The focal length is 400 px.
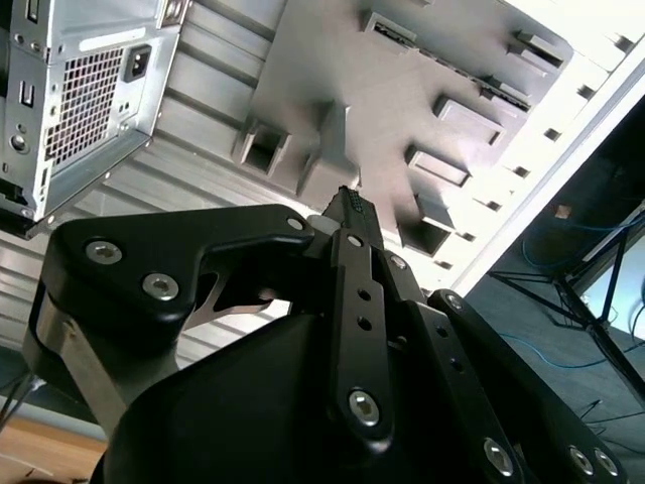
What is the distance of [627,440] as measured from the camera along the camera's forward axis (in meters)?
1.966

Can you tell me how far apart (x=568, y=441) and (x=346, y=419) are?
5.3 centimetres

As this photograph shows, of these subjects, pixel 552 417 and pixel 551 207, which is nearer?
pixel 552 417

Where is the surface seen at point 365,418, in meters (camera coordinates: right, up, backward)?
(0.007, -0.029, -0.065)

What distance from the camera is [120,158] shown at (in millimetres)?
304

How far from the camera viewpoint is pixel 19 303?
47.6 centimetres

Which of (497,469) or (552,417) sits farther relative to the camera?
(552,417)

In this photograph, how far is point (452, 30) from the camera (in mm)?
302

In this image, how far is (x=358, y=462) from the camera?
0.062 meters

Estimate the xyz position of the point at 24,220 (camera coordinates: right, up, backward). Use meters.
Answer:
(-0.162, 0.010, -0.215)

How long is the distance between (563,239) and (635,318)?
368mm

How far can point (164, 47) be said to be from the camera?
31.1cm

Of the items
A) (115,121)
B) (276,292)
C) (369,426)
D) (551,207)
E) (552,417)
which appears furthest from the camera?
(551,207)

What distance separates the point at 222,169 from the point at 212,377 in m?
0.332

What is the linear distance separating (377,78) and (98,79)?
0.662ft

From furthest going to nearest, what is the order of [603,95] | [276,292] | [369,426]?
[603,95] > [276,292] > [369,426]

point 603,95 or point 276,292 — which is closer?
point 276,292

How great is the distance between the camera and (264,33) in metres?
0.315

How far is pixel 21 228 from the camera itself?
215 mm

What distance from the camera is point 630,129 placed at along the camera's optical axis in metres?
1.148

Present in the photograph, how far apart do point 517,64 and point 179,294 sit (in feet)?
1.092

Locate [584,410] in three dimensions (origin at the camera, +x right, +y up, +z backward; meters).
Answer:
(1.229, -0.805, -1.845)

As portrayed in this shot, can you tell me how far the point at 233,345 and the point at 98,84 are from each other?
9.66 inches
